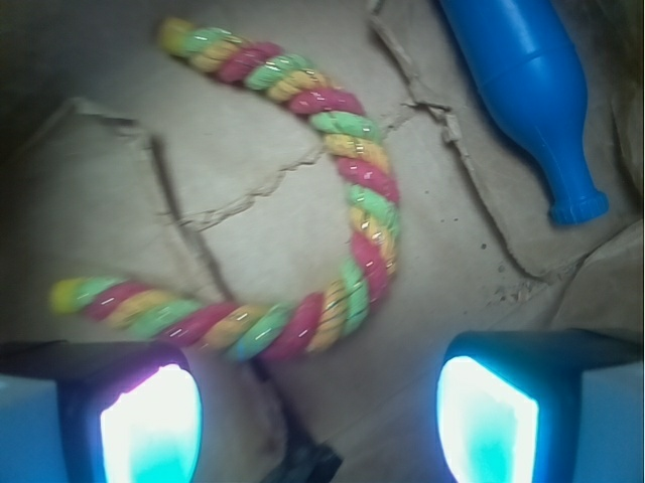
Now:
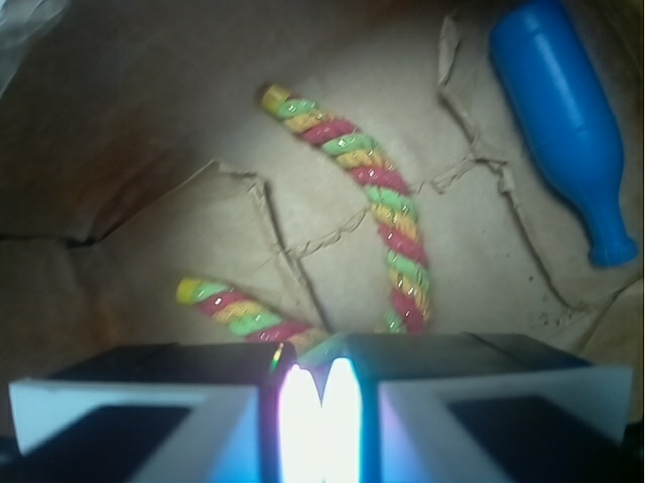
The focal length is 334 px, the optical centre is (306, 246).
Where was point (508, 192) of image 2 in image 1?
[454, 142]
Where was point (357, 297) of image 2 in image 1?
[276, 278]
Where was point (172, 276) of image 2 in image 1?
[34, 263]
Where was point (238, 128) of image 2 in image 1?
[120, 68]
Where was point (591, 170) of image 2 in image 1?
[550, 106]
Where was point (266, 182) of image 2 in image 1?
[155, 136]
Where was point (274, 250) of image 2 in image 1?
[163, 221]
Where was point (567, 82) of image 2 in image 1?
[516, 2]
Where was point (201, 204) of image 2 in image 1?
[69, 166]
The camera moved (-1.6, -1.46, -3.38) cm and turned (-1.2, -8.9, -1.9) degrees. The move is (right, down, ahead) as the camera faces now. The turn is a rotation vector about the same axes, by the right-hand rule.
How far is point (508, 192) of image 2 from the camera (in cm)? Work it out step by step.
In image 1: (454, 142)
Lens distortion: small
With the camera's turn undone = (454, 142) rotated by (1.2, 8.9, 1.9) degrees = (527, 131)
Parallax in y = 131 - 192 = -61 px
Pixels from centre = 131 - 246 = -115 px
Depth = (focal length × move down - pixels from centre × move ahead) / parallax = (334 × (-1.46) - (-115) × (-3.38)) / (-61) = (-487.64 - 388.7) / (-61) = -876.34 / (-61) = 14.4 cm
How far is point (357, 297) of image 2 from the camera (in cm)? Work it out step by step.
In image 1: (276, 278)
Lens distortion: small
With the camera's turn undone = (276, 278) rotated by (1.2, 8.9, 1.9) degrees = (327, 271)
Parallax in x = 327 - 357 = -30 px
Pixels from centre = 327 - 306 = 21 px
Depth = (focal length × move right - pixels from centre × move ahead) / parallax = (334 × (-1.6) - 21 × (-3.38)) / (-30) = (-534.4 - (-70.98)) / (-30) = -463.42 / (-30) = 15.4 cm
